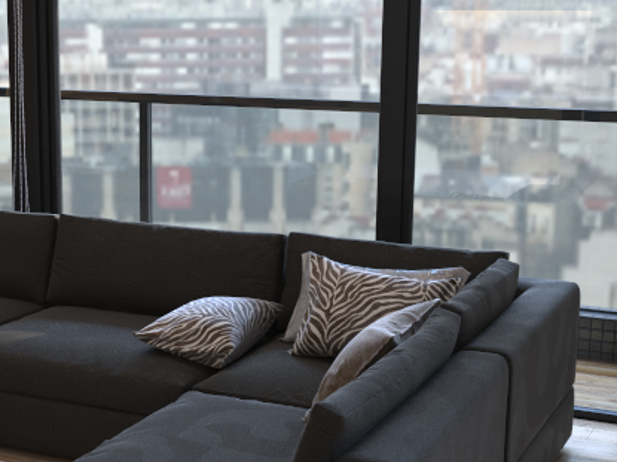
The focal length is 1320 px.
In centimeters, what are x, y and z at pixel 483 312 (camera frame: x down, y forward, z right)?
(24, 392, 50)

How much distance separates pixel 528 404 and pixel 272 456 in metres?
0.90

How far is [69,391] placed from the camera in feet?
14.0

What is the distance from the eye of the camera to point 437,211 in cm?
508

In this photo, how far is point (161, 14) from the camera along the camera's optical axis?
17.6 ft

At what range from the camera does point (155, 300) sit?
4.85 m

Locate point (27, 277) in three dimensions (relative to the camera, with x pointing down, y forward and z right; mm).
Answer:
(179, 5083, -1098)

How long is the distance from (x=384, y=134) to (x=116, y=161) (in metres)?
1.19

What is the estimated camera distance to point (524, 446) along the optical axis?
3.94 m

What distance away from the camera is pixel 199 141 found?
17.7 ft

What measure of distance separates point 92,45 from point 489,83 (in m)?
1.68

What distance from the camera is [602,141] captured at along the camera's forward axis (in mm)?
4821

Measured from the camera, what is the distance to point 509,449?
12.3ft

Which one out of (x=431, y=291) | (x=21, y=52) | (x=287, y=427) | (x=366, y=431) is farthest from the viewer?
(x=21, y=52)

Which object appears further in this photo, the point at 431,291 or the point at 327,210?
the point at 327,210

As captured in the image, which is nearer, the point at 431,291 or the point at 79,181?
the point at 431,291

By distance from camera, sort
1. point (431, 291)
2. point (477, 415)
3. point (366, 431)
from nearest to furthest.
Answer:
1. point (366, 431)
2. point (477, 415)
3. point (431, 291)

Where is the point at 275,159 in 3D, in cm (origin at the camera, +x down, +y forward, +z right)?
(-28, 529, -13)

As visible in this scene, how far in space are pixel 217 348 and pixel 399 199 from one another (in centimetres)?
117

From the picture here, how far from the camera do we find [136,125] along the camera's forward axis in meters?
5.49

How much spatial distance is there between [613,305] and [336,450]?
7.45 feet

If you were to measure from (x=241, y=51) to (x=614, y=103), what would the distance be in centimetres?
143

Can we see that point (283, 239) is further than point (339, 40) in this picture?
No
